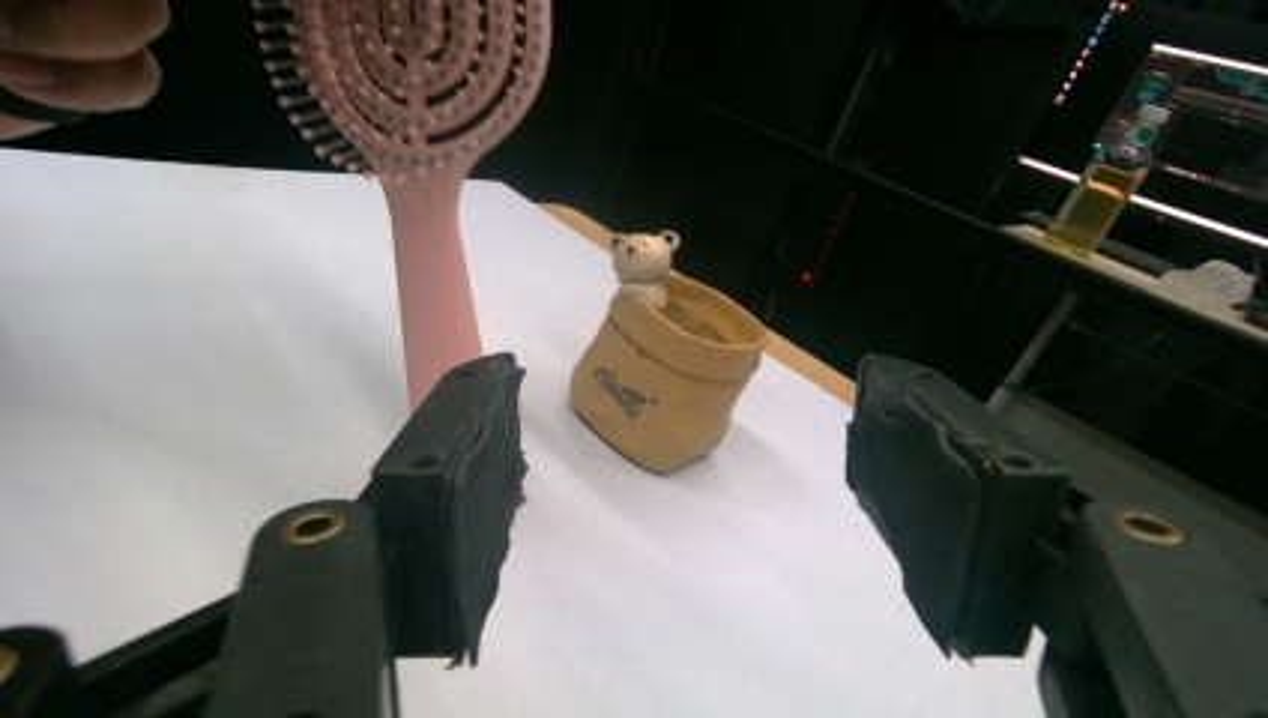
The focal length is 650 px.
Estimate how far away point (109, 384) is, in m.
0.26
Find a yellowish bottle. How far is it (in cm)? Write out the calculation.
Location: (1116, 172)
Opposite edges: (1089, 164), (1130, 193)
Size in pixels = sqrt((1130 - 1089)^2 + (193 - 164)^2) = 50 px
Real size ≈ 8.1 cm
Depth = focal length * real size / size in pixels = 650 * 8.1 / 50 = 105.3 cm
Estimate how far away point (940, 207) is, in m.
1.07
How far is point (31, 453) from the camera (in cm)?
22.1
